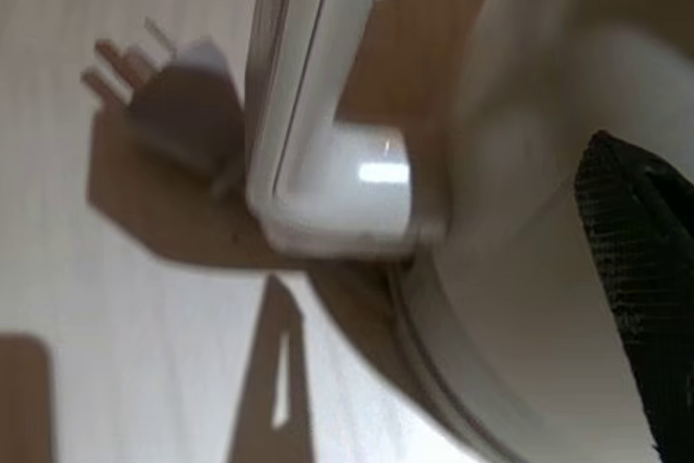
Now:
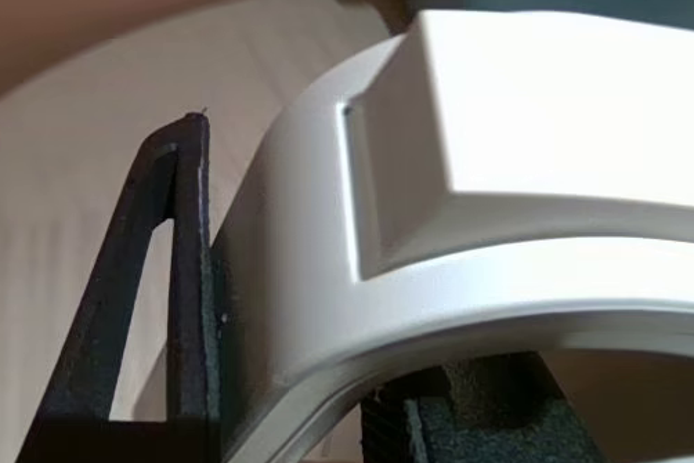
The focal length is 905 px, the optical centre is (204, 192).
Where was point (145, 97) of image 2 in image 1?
out of view
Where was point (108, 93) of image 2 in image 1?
out of view
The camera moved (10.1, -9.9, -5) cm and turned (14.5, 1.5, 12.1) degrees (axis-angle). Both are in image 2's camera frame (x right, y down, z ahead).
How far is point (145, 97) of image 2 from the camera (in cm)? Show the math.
Same point in image 1: out of view, so can't triangulate
Estimated depth ≈ 48.5 cm
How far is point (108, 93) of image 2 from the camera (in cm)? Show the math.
Same point in image 1: out of view, so can't triangulate
Estimated depth ≈ 48.8 cm
